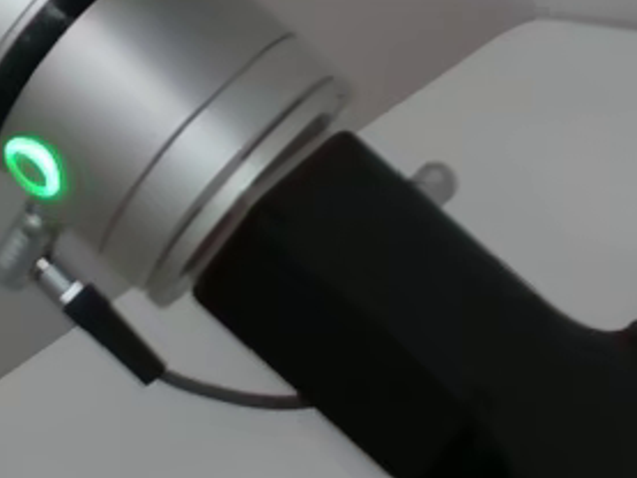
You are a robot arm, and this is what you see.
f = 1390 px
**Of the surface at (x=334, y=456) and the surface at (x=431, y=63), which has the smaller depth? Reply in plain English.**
the surface at (x=334, y=456)

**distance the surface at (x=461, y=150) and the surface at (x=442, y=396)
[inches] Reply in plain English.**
approx 19.4 in

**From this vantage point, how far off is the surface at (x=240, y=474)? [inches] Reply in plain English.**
I'd estimate 23.5 in.

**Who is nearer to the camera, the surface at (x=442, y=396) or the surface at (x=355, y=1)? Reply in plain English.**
Looks like the surface at (x=442, y=396).

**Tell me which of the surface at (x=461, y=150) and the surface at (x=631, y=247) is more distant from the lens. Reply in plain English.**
The surface at (x=461, y=150) is the farther one.

